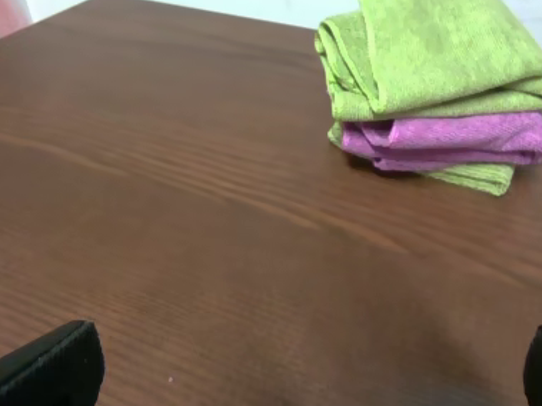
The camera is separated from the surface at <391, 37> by 0.315 m.
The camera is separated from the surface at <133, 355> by 0.263 m.
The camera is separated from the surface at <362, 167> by 0.383 m.
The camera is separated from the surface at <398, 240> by 0.321 m.
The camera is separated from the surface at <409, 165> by 0.346 m.
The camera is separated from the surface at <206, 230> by 0.332 m.
